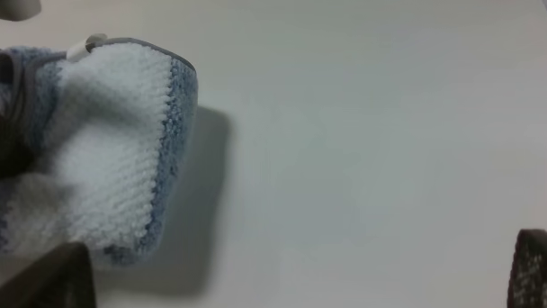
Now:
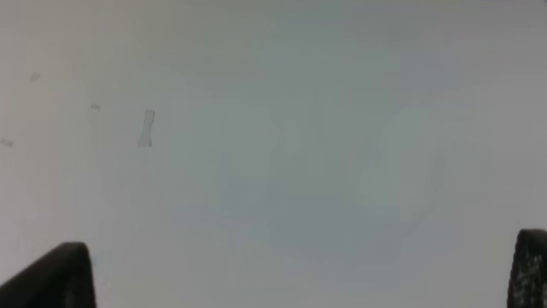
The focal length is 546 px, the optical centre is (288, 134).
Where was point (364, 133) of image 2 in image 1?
[363, 133]
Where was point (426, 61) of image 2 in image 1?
[425, 61]
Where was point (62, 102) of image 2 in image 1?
hidden
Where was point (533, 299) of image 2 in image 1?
on the gripper
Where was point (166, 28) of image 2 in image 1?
[164, 28]
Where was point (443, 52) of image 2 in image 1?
[442, 52]
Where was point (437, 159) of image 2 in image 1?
[436, 160]
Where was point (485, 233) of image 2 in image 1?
[484, 233]
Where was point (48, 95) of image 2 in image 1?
hidden
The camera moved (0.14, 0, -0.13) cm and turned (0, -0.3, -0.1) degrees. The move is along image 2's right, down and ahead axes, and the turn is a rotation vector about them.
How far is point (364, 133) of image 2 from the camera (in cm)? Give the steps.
Same point in image 1: (363, 133)
Lens distortion: small
Corrected for the turn = (363, 133) rotated by (0, 0.3, 0.1) degrees = (366, 133)
Parallax in x = 366 - 364 = 2 px, too small to triangulate
Depth ≈ 49.4 cm
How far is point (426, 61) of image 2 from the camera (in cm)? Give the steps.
Same point in image 1: (425, 61)
Lens distortion: small
Corrected for the turn = (425, 61) rotated by (0, 0.3, 0.1) degrees = (428, 61)
Parallax in x = 428 - 426 = 2 px, too small to triangulate
Depth ≈ 56.5 cm
